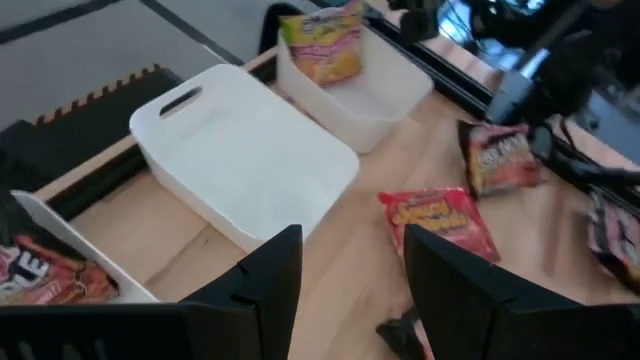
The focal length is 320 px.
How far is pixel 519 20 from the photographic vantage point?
6.378 ft

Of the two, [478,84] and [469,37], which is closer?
[478,84]

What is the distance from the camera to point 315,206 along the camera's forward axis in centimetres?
38.6

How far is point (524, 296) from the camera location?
60 millimetres

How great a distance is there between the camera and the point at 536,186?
49.0cm

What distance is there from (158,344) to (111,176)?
0.35m

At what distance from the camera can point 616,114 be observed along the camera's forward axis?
240.3cm

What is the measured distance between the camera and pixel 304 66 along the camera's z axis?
1.472 ft

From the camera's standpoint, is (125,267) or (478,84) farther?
(478,84)

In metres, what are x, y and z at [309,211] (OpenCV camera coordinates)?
(-0.016, 0.034, 0.384)

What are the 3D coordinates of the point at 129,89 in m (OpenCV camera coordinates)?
(-0.848, -0.410, 1.407)

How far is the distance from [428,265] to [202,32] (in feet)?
6.49

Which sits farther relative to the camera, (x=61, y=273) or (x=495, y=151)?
(x=495, y=151)

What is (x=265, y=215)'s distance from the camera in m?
0.37

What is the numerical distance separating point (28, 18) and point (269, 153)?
1791 millimetres

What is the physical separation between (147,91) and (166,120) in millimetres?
1301

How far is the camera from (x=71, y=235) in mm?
231

